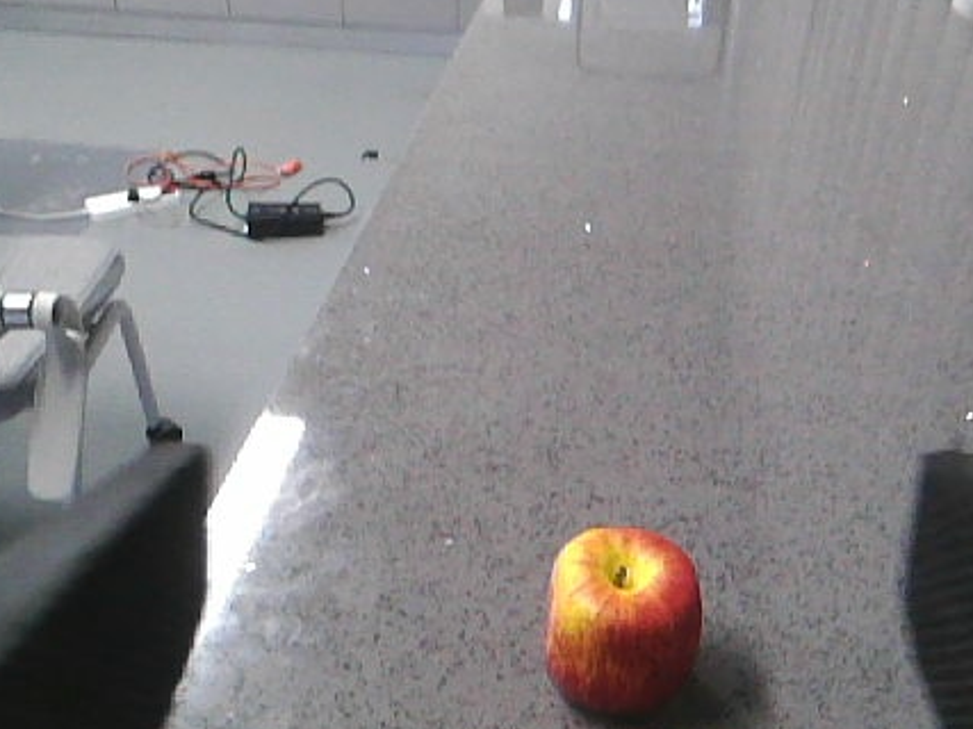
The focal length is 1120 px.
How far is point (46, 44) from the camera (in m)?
3.951
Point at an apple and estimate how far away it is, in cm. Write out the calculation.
Location: (625, 604)
Edge pixels: (548, 620), (700, 620)
Apparent size = 700 - 548 = 152 px
Actual size: about 6.4 cm
Depth = focal length * actual size / apparent size = 1120 * 6.4 / 152 = 47.2 cm
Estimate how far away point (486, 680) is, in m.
0.508
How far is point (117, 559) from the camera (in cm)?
9.8
